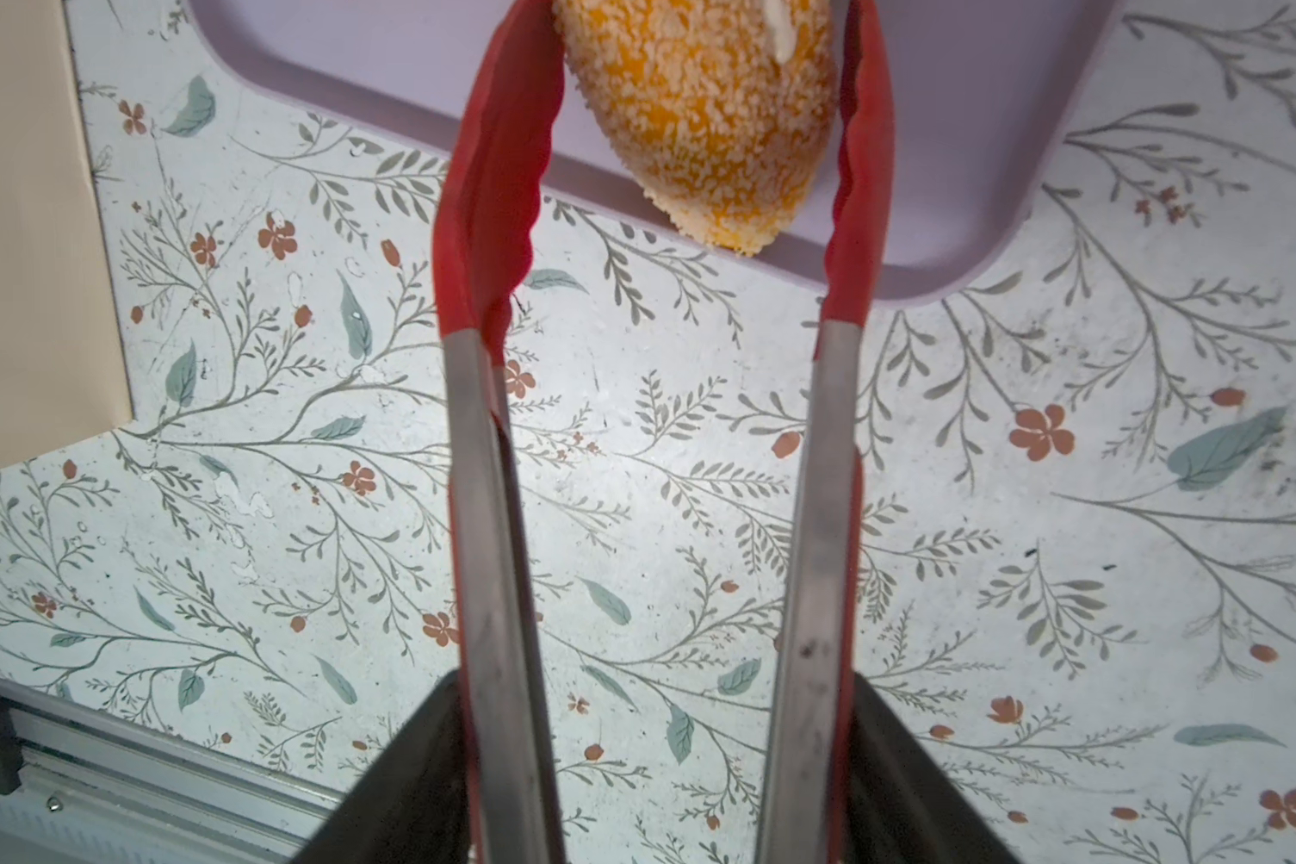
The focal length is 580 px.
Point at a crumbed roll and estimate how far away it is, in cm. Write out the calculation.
Pixel: (694, 51)
Opposite edges: (571, 69), (831, 48)
Span in the image = √((831 - 571)² + (69 - 48)²) = 261 px
Actual span ≈ 5.9 cm
Distance = focal length × actual span / span in the image = 580 × 5.9 / 261 = 13.1 cm
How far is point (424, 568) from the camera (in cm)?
25.3
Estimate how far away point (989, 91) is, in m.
0.159
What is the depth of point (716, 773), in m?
0.252
